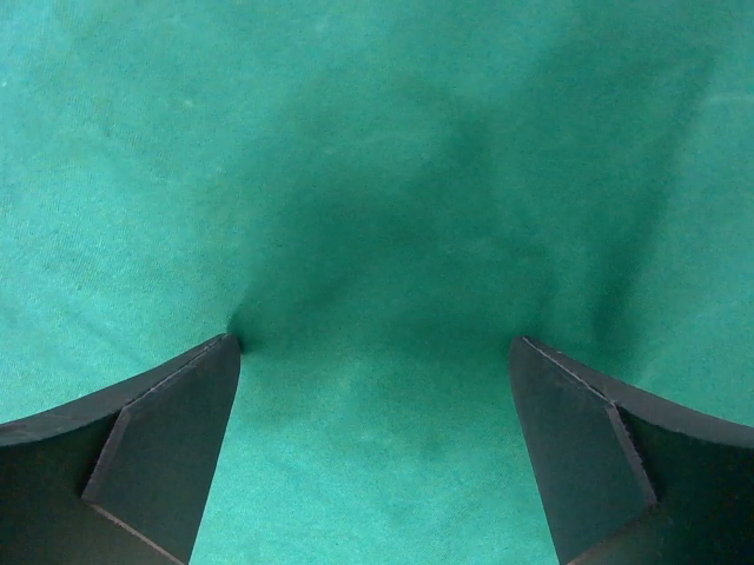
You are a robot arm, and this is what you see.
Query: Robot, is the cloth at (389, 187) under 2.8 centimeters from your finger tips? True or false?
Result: false
